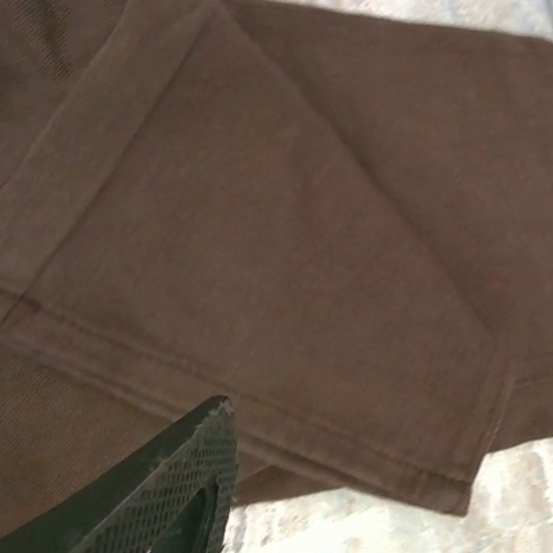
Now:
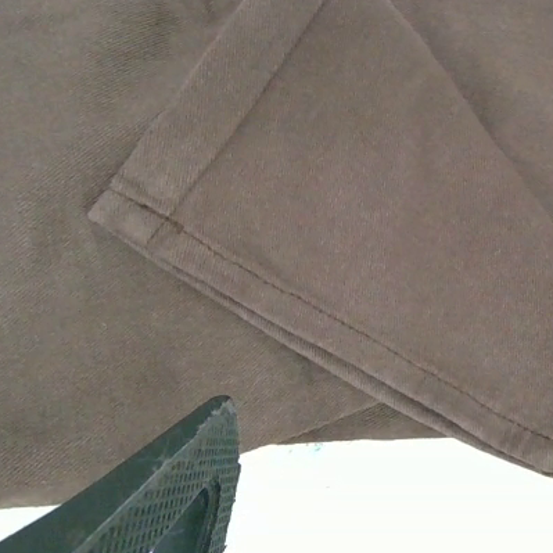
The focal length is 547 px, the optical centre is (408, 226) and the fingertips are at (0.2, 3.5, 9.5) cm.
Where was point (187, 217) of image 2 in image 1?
[45, 294]
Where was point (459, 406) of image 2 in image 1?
[354, 457]
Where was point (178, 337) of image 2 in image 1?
[41, 425]
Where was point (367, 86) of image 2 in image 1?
[240, 138]
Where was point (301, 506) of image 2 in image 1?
out of view
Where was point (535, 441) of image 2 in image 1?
[432, 481]
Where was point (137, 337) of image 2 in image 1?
out of view
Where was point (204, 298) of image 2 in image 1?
[70, 379]
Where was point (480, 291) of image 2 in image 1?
[369, 338]
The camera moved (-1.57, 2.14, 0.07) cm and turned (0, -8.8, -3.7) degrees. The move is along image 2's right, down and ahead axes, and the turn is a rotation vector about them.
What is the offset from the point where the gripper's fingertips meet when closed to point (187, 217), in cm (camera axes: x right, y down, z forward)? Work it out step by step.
In image 1: (45, 294)
Lens distortion: small
Without the rotation = (45, 294) rotated by (0, 8.8, 3.7) degrees = (152, 269)
Disparity in y = 269 - 217 = 52 px
Pixels from centre = 269 - 226 = 43 px
Depth = (focal length × move down - pixels from centre × move ahead) / disparity = (547 × 2.14 - 43 × 0.07) / 52 = (1170.58 - 3.01) / 52 = 1167.57 / 52 = 22.5 cm
Right of the camera = (x - centre x) × depth / focal length = (187 - 408) × 22.5 / 547 = -9.1 cm
Down from the camera = (y - centre y) × depth / focal length = (217 - 226) × 22.5 / 547 = -0.4 cm
Offset = (right, down, depth) - fingertips = (-9.1, -0.4, 22.5) - (0.2, 3.5, 9.5) = (-9.3, -3.9, 13.0) cm
Is that point where the fingertips would close? no
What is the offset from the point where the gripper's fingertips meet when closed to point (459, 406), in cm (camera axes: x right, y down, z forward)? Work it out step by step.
In image 1: (354, 457)
Lens distortion: small
Without the rotation = (354, 457) rotated by (0, 8.8, 3.7) degrees = (423, 455)
Disparity in y = 455 - 406 = 49 px
Pixels from centre = 455 - 226 = 229 px
Depth = (focal length × move down - pixels from centre × move ahead) / disparity = (547 × 2.14 - 229 × 0.07) / 49 = (1170.58 - 16.03) / 49 = 1154.55 / 49 = 23.6 cm
Right of the camera = (x - centre x) × depth / focal length = (459 - 408) × 23.6 / 547 = 2.2 cm
Down from the camera = (y - centre y) × depth / focal length = (406 - 226) × 23.6 / 547 = 7.8 cm
Offset = (right, down, depth) - fingertips = (2.2, 7.8, 23.6) - (0.2, 3.5, 9.5) = (2.0, 4.3, 14.1) cm
Is that point where the fingertips would close? no
